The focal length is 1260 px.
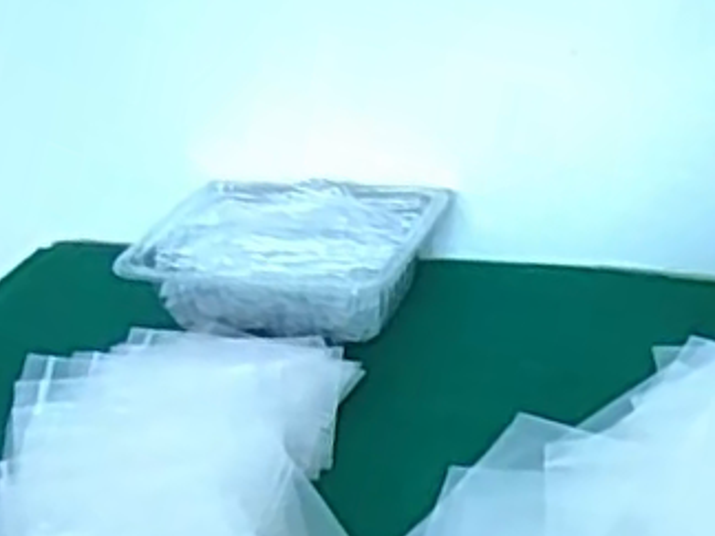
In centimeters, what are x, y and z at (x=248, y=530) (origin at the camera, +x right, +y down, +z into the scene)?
(-4.8, 11.6, 55.8)

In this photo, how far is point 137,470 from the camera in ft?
1.938

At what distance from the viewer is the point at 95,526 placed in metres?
0.570

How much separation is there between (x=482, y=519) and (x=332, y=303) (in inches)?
6.73

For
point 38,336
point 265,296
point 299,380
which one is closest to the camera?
point 299,380

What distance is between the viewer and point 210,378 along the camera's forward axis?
24.50 inches

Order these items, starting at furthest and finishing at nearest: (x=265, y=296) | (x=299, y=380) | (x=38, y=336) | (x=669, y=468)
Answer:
(x=38, y=336)
(x=265, y=296)
(x=299, y=380)
(x=669, y=468)

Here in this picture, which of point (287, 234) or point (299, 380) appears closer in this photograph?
point (299, 380)

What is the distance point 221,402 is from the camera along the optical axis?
0.603m

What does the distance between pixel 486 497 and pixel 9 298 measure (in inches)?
15.30

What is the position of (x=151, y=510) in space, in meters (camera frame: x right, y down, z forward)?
(-0.093, 0.110, 0.572)

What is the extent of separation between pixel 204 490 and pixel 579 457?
177mm

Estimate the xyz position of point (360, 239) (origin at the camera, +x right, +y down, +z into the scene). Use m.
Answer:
(0.002, -0.017, 0.723)

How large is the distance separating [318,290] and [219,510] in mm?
172

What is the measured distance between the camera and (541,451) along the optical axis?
60.7 cm

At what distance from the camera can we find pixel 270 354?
0.651 meters

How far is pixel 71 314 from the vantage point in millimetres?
838

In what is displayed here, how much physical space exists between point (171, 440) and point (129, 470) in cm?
2.4

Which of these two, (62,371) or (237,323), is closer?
(62,371)

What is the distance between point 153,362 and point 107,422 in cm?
4.8

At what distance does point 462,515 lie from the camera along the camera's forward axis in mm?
582

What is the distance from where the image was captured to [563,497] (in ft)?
1.887

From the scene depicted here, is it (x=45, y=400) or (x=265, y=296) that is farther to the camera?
(x=265, y=296)
